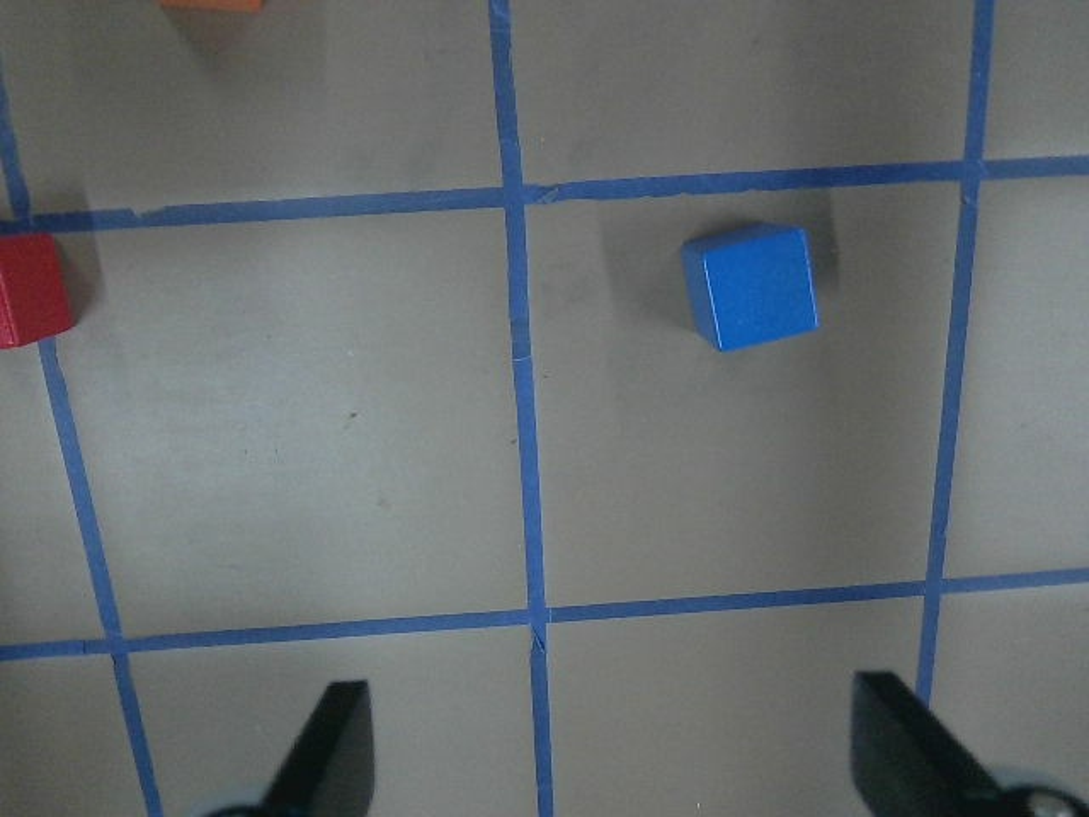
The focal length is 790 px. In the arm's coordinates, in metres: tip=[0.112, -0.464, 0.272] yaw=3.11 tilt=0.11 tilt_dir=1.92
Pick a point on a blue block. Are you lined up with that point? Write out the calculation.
Blue block: at (751, 276)
Going straight down, the gripper lands at: (549, 408)
Gap right in the picture ≈ 0.093 m
Gap up in the picture ≈ 0.071 m
Picture right, in the arm's axes = (cos(yaw), sin(yaw)) = (cos(3.11), sin(3.11)) = (-1.000, 0.032)
Picture up, in the arm's axes = (-sin(yaw), cos(yaw)) = (-0.032, -1.000)
Move = gap right × picture right + gap up × picture up = 0.093 × (-1.000, 0.032) + 0.071 × (-0.032, -1.000) = (-0.095, -0.068) m
Target = tip + move = (0.112, -0.464) + (-0.095, -0.068) = (0.017, -0.532) m
Length of the move = √((-0.095)² + (-0.068)²) = 0.117 m
Lined up (within 0.02 m)? 0.117 ≥ 0.02, so no
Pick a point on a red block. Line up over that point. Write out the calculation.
Red block: at (36, 314)
Going straight down, the gripper lands at: (549, 408)
Gap right in the picture ≈ -0.246 m
Gap up in the picture ≈ 0.060 m
Picture right, in the arm's axes = (cos(yaw), sin(yaw)) = (cos(3.11), sin(3.11)) = (-1.000, 0.032)
Picture up, in the arm's axes = (-sin(yaw), cos(yaw)) = (-0.032, -1.000)
Move = gap right × picture right + gap up × picture up = -0.246 × (-1.000, 0.032) + 0.060 × (-0.032, -1.000) = (0.244, -0.068) m
Target = tip + move = (0.112, -0.464) + (0.244, -0.068) = (0.356, -0.532) m
Length of the move = √(0.244² + (-0.068)²) = 0.253 m
Lined up before moving (within 0.02 m)? 0.253 ≥ 0.02, so no
